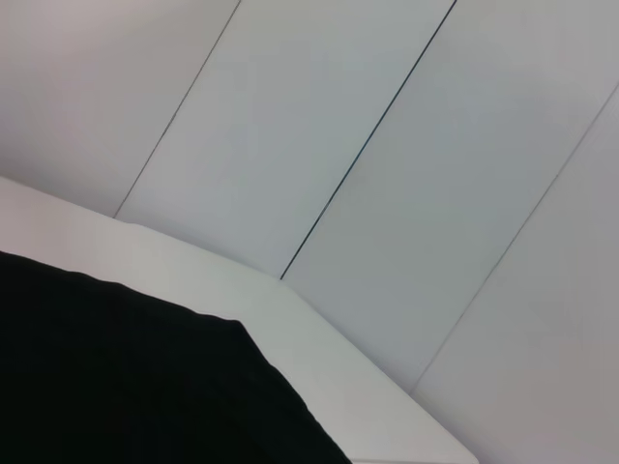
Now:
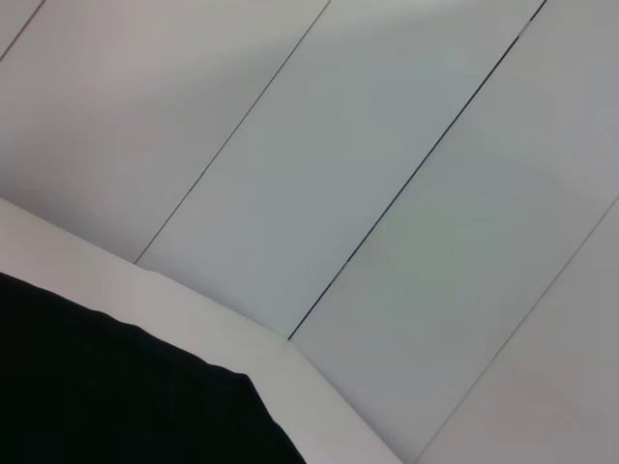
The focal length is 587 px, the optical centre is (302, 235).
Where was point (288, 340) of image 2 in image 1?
[280, 280]
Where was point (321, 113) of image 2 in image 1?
[292, 40]
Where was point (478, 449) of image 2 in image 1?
[475, 369]
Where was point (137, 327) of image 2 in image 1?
[119, 284]
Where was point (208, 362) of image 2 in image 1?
[197, 312]
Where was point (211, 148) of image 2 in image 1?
[179, 88]
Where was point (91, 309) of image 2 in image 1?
[67, 271]
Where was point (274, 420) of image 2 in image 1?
[269, 363]
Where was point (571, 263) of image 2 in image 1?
[560, 177]
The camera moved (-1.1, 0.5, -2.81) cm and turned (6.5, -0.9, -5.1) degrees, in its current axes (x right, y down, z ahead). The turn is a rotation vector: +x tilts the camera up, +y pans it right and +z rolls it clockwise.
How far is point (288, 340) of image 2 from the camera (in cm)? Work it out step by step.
Match in image 1: (280, 280)
Lens distortion: small
Without the rotation = (280, 280) rotated by (-6.5, 0.9, 5.1) degrees = (282, 346)
Shift in x = 282 − 288 = -6 px, too small to triangulate
Estimated depth ≈ 124.7 cm
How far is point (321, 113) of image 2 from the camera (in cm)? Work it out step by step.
Match in image 1: (292, 40)
Lens distortion: small
Without the rotation = (292, 40) rotated by (-6.5, 0.9, 5.1) degrees = (315, 112)
Shift in x = 315 − 321 = -6 px, too small to triangulate
Estimated depth ≈ 109.5 cm
